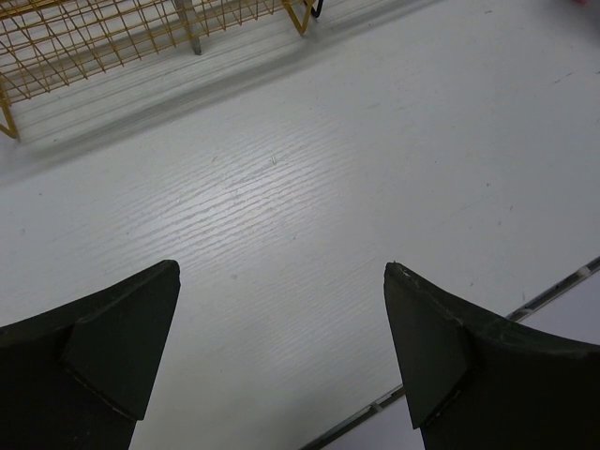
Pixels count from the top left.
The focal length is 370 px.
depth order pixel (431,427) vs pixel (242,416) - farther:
pixel (242,416)
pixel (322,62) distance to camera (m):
0.325
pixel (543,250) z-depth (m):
0.315
